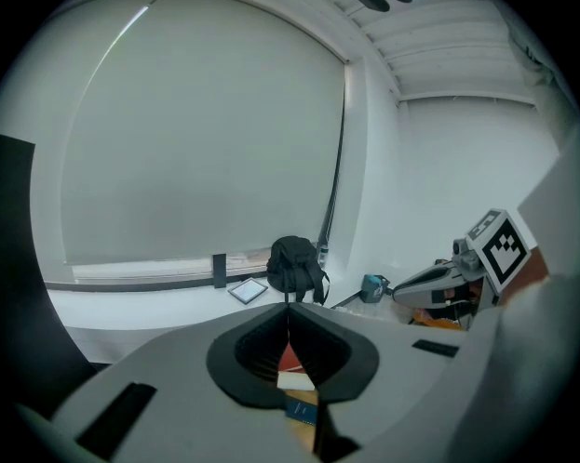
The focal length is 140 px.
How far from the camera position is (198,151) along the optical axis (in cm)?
51.4

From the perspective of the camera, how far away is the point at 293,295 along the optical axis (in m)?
0.80

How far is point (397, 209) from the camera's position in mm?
1571

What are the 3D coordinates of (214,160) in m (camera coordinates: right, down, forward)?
(-0.350, -0.339, 0.569)

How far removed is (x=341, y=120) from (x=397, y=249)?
5.349 ft

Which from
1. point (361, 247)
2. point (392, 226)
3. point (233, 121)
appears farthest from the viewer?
point (392, 226)

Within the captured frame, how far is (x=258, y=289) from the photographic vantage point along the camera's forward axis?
0.79 metres

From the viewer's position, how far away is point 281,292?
819 mm

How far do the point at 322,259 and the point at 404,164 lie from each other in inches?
66.02

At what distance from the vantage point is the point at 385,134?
3.635ft

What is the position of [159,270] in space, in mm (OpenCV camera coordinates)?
(-777, 225, 627)

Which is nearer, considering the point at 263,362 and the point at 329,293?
the point at 263,362

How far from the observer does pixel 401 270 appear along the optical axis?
150.6 centimetres

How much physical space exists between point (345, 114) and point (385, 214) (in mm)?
1110

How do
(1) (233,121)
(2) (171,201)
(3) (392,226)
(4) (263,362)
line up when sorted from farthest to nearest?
(3) (392,226), (1) (233,121), (2) (171,201), (4) (263,362)

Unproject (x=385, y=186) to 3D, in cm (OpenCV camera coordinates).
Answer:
(100.0, -47.7, 127.6)

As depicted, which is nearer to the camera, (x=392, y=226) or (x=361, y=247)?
(x=361, y=247)

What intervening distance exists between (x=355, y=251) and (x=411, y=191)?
1206 mm

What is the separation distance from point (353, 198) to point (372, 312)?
1172mm

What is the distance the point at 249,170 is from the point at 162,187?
422 millimetres

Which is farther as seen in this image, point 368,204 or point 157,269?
point 368,204

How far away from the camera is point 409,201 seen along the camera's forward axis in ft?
4.74

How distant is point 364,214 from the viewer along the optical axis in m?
1.08
